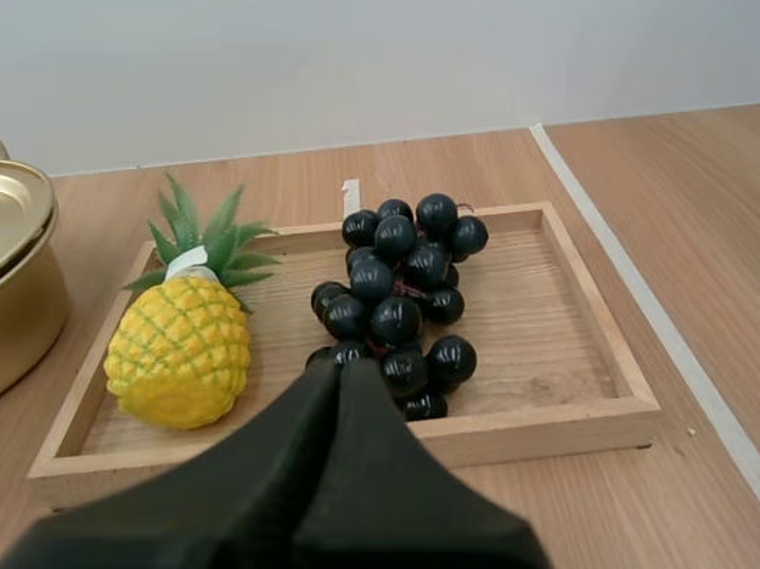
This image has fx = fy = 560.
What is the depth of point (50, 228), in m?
0.29
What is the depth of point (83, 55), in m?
0.42
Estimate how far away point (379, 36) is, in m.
0.44
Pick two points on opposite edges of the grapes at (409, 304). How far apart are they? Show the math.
True size ≈ 7.7 cm
Edge pixels: (311, 296), (464, 310)
Size in the image = sqrt((464 - 311)^2 + (310 - 296)^2) = 154 px
